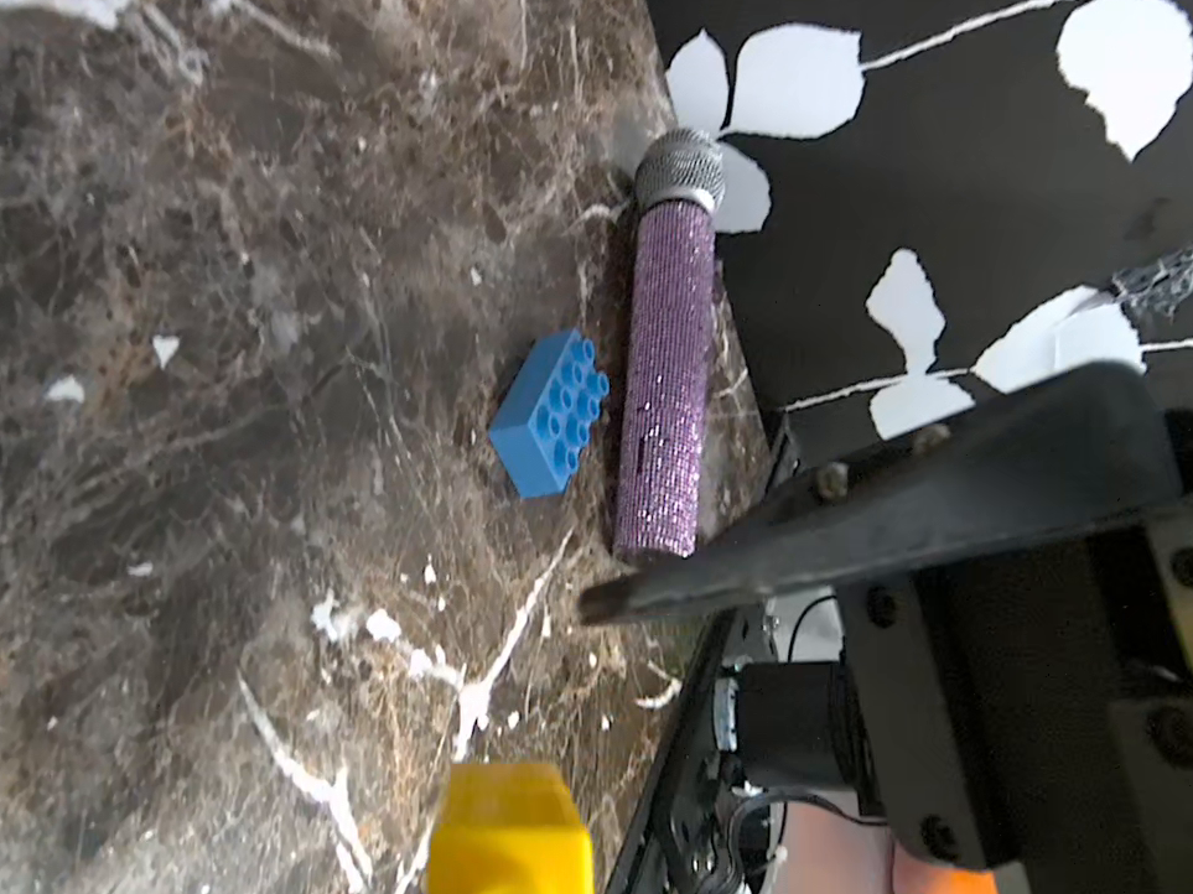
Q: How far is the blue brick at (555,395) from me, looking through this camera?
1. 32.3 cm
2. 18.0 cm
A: 1
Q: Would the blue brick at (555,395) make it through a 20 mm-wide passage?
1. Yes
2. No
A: 2
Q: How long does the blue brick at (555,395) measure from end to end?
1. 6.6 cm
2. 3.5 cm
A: 1
